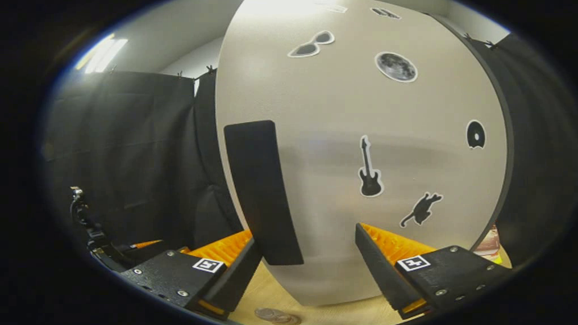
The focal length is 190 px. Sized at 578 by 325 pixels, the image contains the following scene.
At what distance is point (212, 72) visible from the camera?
964 mm

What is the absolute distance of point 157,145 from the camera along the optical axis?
3.291ft

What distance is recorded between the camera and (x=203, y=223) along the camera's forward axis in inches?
41.07

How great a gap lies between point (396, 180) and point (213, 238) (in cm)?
125.1

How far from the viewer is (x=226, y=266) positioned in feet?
0.274

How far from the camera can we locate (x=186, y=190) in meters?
1.018

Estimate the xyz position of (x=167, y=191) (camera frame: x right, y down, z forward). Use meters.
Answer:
(-0.853, 0.232, 1.034)

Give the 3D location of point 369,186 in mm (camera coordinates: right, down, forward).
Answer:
(69, 24, 144)

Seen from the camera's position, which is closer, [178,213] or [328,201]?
[328,201]

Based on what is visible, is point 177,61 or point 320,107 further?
point 177,61

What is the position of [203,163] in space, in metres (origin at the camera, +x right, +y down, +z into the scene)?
(-0.514, 0.008, 0.992)

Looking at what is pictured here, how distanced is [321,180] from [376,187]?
5.0 centimetres

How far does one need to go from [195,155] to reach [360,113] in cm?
106.0

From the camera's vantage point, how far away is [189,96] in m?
0.979

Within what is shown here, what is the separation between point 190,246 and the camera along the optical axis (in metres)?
1.097

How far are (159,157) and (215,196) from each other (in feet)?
1.715

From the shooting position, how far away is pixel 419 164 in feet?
0.435

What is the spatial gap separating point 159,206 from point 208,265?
4.475 feet

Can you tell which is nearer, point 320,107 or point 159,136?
point 320,107

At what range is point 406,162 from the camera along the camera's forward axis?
135 millimetres

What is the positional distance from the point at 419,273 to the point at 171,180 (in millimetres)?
1289
